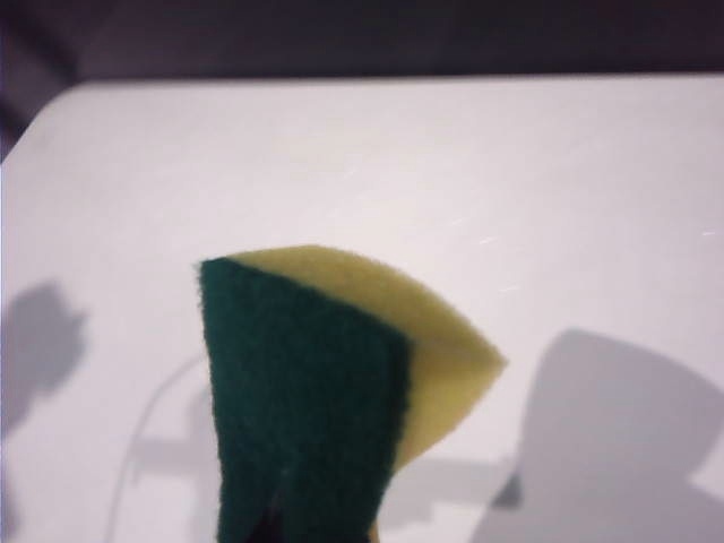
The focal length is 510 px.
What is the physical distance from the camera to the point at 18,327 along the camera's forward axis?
1.248 feet

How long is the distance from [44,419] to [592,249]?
351 millimetres

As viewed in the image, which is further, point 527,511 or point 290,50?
point 290,50

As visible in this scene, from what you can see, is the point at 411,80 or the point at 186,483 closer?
the point at 186,483

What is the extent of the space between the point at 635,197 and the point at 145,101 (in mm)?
422

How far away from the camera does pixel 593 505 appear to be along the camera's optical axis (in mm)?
224

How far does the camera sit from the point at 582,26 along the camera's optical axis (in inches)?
12.71

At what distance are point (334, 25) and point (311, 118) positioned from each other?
0.226ft

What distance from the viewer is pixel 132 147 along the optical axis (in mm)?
451

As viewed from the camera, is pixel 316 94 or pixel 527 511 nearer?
pixel 527 511

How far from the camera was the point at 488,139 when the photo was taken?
34.3 cm

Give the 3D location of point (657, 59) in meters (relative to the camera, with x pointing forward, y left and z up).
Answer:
(0.327, -0.183, 0.133)

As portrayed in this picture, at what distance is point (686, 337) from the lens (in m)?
0.247

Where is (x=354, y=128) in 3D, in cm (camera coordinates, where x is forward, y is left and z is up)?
(38.5, 1.0, 10.6)

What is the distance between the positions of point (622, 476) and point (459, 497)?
7.2cm

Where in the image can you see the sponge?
(318,386)

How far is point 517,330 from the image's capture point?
272mm

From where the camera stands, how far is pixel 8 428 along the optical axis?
33.7cm
